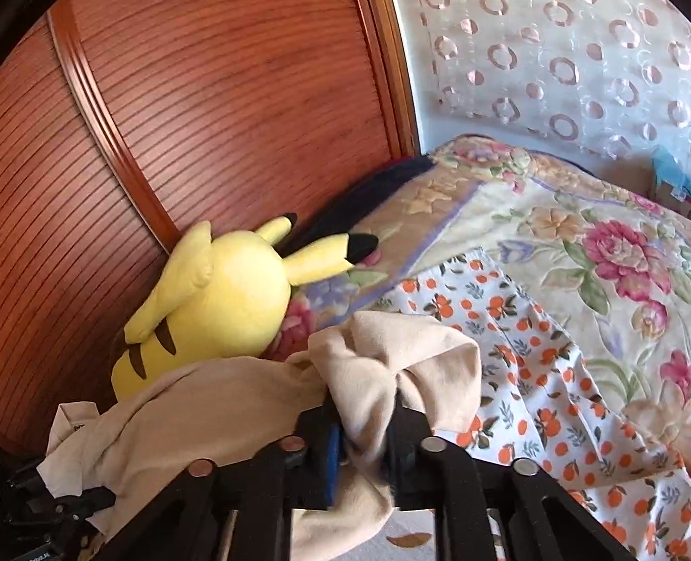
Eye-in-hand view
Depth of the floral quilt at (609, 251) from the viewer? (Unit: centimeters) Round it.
45 cm

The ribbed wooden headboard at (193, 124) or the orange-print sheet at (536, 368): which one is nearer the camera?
The orange-print sheet

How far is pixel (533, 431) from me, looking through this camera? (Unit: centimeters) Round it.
27 cm

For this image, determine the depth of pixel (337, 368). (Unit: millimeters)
100 mm

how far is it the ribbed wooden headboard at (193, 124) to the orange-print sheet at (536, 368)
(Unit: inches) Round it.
27 in

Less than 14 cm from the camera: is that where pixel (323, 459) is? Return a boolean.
True

